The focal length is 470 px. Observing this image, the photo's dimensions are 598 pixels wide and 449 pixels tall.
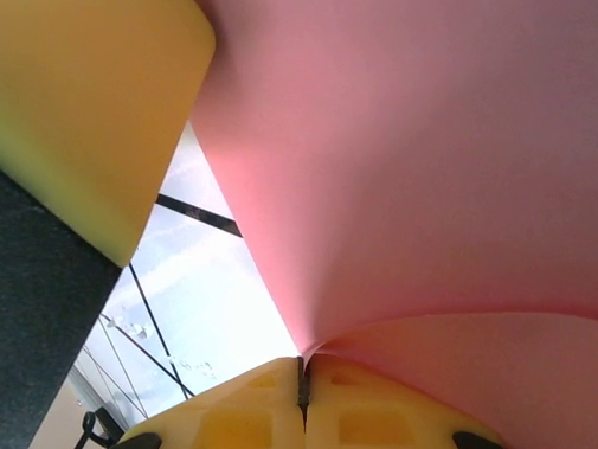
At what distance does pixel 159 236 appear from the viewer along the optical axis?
137 millimetres

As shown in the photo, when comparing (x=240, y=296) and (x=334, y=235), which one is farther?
(x=240, y=296)

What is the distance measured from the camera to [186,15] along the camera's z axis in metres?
0.068

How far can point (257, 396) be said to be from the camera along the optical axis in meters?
0.074

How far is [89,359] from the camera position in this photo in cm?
41.4

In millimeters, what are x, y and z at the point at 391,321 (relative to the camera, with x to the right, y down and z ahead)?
(15, 16, 76)

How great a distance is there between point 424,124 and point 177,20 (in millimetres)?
39

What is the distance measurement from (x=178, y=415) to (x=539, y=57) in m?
0.065

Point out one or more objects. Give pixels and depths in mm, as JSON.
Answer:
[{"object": "paper", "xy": [449, 135], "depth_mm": 53}]

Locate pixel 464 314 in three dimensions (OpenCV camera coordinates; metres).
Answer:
(0.023, 0.012, 0.064)

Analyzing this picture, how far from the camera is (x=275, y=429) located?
65 millimetres

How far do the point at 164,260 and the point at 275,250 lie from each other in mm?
64

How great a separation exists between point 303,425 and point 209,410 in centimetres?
1.5

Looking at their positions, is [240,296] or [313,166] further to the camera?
[240,296]

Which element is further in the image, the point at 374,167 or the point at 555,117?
the point at 374,167

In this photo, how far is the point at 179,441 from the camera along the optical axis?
0.205 ft

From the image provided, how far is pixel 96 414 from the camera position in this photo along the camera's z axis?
0.506 m

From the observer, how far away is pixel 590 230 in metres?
0.047
